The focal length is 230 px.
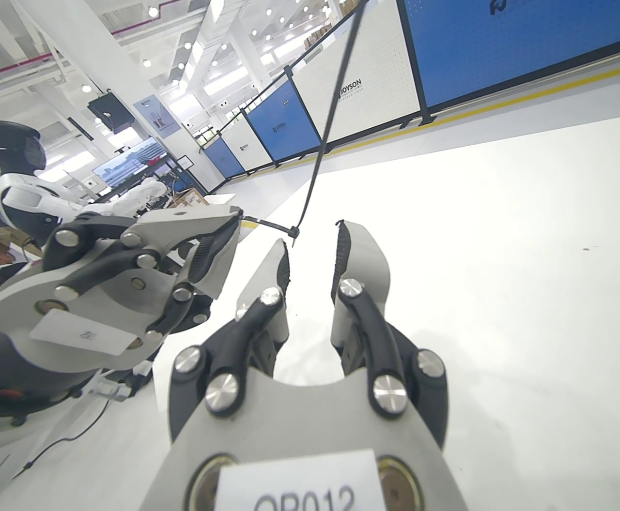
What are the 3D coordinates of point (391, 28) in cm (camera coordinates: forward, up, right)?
(175.9, 174.7, 63.2)

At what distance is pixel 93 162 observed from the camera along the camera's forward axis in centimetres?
420.1

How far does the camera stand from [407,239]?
0.283m

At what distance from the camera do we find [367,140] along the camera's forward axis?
2.420m

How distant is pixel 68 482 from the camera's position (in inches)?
48.28

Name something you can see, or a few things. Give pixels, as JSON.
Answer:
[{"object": "black zip tie", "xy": [324, 136]}]

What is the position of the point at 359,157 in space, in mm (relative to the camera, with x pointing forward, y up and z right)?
(2225, 885, 477)

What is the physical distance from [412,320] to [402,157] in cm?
189.1

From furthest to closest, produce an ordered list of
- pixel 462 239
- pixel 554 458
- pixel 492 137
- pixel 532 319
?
pixel 492 137 → pixel 462 239 → pixel 532 319 → pixel 554 458

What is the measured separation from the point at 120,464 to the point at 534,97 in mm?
3331

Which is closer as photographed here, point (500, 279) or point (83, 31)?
point (500, 279)

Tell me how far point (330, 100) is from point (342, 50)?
1.552ft

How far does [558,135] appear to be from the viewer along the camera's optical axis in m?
0.278

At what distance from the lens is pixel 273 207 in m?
2.493

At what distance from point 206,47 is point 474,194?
6.407 meters

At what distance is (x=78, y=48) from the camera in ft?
11.217

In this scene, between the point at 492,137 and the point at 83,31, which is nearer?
the point at 492,137

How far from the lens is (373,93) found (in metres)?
2.180
